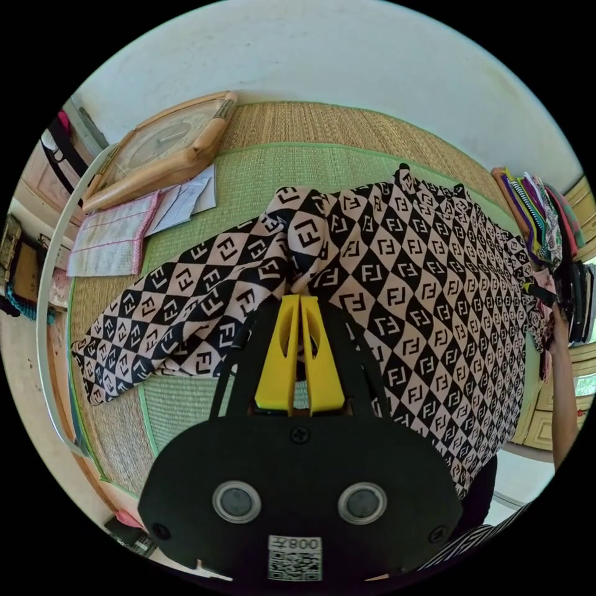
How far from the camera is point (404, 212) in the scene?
0.714ft

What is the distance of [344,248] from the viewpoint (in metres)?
0.20

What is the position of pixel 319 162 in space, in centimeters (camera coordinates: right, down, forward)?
(2.9, -22.9, 23.2)

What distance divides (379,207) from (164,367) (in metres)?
0.35

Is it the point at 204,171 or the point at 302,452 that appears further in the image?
the point at 204,171

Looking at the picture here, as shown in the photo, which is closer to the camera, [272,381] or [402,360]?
[272,381]

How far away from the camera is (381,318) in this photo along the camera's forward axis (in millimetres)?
192

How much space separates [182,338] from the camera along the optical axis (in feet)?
0.52

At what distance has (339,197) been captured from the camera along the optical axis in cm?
20.2

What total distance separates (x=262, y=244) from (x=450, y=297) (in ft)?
0.90

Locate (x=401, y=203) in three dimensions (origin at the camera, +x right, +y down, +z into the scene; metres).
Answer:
(0.151, -0.151, 0.216)

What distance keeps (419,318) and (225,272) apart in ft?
0.81

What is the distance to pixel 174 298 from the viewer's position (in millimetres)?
178

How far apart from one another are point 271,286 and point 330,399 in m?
0.12

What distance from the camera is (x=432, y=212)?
0.22 metres

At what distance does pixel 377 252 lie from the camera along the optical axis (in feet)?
0.67

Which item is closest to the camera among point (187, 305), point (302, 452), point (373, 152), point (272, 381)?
point (302, 452)

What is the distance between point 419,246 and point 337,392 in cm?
24.8

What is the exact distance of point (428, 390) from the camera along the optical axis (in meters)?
0.18

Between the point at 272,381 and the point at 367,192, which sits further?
the point at 367,192

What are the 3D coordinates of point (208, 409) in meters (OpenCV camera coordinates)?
(-0.114, 0.129, 0.171)

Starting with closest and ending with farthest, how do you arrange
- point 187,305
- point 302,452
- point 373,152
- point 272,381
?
1. point 302,452
2. point 272,381
3. point 187,305
4. point 373,152

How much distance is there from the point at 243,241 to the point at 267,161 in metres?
0.16
